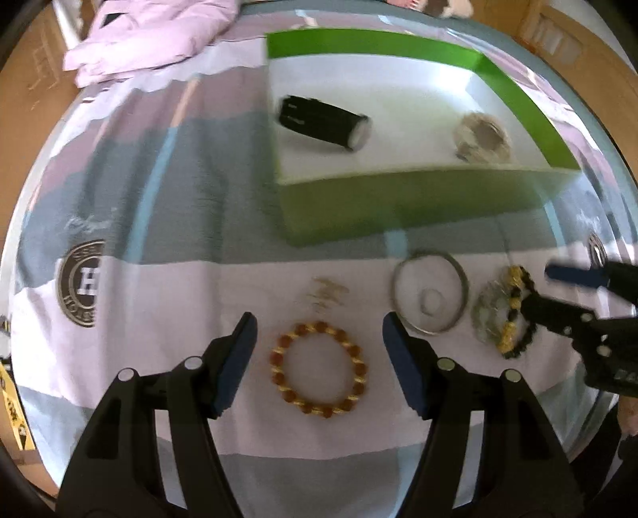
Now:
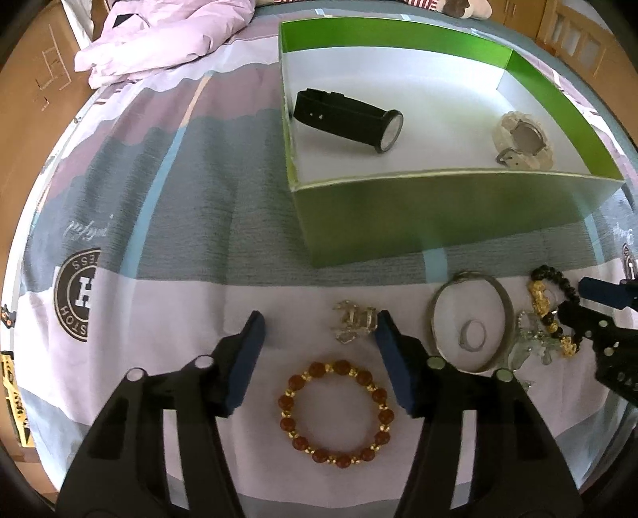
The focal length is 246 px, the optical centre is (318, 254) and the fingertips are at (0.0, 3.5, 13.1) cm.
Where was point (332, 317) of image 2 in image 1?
[312, 287]
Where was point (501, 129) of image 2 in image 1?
[462, 128]
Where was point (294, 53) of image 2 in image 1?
[278, 61]
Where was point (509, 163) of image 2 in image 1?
[468, 158]
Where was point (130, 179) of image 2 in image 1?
[128, 176]
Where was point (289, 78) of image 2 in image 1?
[273, 83]
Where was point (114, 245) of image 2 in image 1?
[118, 235]
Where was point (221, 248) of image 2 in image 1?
[214, 232]
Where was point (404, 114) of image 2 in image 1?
[374, 118]
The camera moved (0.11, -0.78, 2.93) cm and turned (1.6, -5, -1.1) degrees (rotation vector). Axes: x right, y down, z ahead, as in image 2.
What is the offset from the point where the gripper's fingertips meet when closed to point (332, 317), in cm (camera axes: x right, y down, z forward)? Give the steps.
In image 1: (312, 287)
Lens distortion: small
With the camera's turn undone = (312, 287) rotated by (-1.6, 5, 1.1) degrees = (333, 294)
Disparity in y = 294 − 317 = -23 px
Pixels from centre = 294 − 254 = 40 px
Depth = (focal length × move down − pixels from centre × move ahead) ÷ disparity = (246 × (-0.78) − 40 × 2.93) ÷ (-23) = (-191.88 − 117.2) ÷ (-23) = -309.08 ÷ (-23) = 13.4 cm
Right of the camera ≈ 0.8 cm
Down from the camera ≈ 3.6 cm
From the fingertips = (right, down, depth) − fingertips = (0.8, 3.6, 13.4) − (0.0, 3.5, 13.1) = (0.8, 0.1, 0.3) cm
Between the fingers? yes
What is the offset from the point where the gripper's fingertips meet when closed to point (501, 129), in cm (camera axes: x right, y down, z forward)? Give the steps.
In image 1: (462, 128)
Lens distortion: too large to triangulate
Depth by eye ≈ 14.5 cm
Right of the camera ≈ 15.4 cm
Down from the camera ≈ -10.5 cm
From the fingertips = (right, down, depth) − fingertips = (15.4, -10.5, 14.5) − (0.0, 3.5, 13.1) = (15.4, -14.0, 1.4) cm
Between the fingers? no
